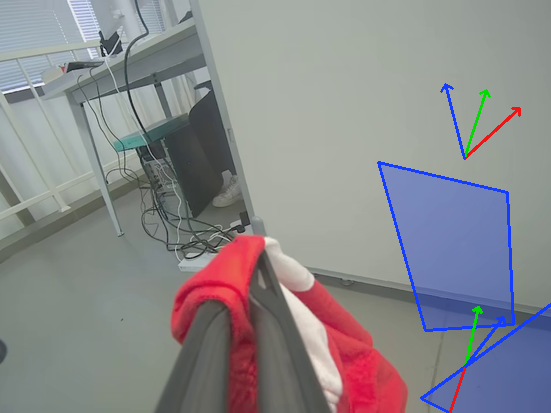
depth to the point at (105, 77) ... 99.7 centimetres.
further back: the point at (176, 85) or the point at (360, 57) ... The point at (176, 85).
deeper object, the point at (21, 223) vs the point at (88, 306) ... The point at (21, 223).
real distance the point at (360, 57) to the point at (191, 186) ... 116.9 centimetres.
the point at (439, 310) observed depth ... 75.3 centimetres.
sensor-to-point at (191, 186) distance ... 150.9 centimetres.
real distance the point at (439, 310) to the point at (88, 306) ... 114.4 centimetres.
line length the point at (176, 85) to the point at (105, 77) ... 98.9 centimetres.
